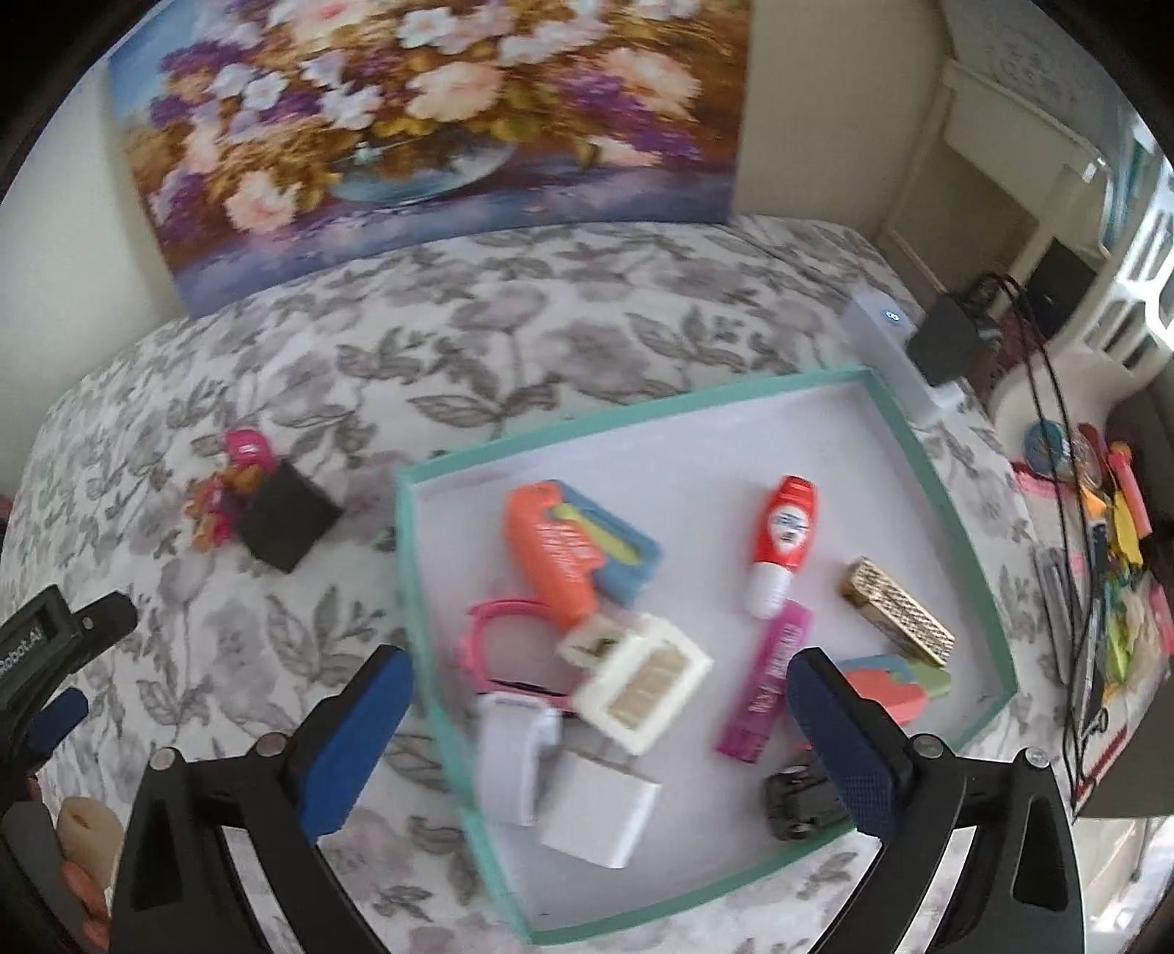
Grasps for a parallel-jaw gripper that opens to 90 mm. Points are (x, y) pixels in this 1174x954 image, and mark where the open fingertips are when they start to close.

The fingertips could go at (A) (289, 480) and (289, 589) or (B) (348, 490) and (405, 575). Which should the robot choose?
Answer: A

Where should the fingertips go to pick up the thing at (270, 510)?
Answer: [[262, 588], [348, 484]]

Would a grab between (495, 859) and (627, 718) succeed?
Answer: No

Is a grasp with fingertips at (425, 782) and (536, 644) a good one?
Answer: No

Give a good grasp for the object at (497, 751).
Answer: [[466, 726], [651, 834]]

